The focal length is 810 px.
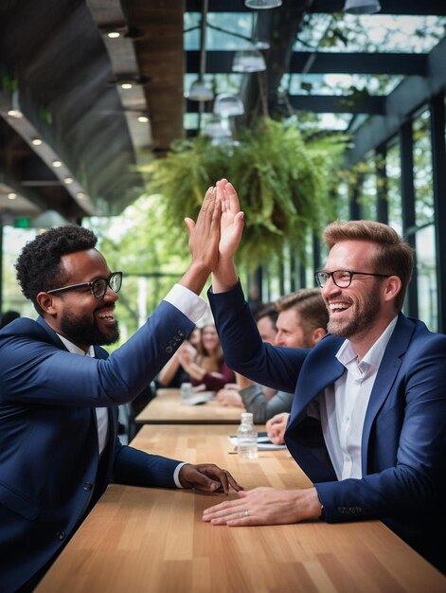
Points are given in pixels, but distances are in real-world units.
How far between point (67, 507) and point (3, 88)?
460 cm

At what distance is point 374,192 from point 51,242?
6.20m

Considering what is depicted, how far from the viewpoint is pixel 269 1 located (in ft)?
16.0

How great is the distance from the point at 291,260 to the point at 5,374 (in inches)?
206

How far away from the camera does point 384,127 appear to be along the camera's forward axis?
761 cm

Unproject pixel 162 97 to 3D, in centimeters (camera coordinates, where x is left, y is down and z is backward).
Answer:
(54, -179, -730)

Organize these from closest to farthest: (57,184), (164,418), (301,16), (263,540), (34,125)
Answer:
(263,540)
(164,418)
(301,16)
(34,125)
(57,184)

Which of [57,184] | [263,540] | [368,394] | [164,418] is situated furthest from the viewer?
[57,184]

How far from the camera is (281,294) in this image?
12.7 metres

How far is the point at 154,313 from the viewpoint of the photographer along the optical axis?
212 centimetres

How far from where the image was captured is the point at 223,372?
23.0ft

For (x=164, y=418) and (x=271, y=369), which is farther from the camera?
(x=164, y=418)

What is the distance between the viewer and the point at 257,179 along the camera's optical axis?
20.4 feet

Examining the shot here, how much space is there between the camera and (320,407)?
262 centimetres

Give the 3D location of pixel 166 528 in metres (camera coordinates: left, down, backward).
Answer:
(0.14, 0.57, -2.00)

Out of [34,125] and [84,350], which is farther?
[34,125]

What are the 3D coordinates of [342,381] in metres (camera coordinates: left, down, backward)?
(-0.37, 0.26, -2.54)

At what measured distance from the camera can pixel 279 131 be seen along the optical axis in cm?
651

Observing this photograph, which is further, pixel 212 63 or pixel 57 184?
pixel 57 184

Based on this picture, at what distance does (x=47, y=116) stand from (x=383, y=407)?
21.0 ft

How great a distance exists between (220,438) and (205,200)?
1712 mm

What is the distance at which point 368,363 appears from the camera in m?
2.42

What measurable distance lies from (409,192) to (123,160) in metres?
6.62
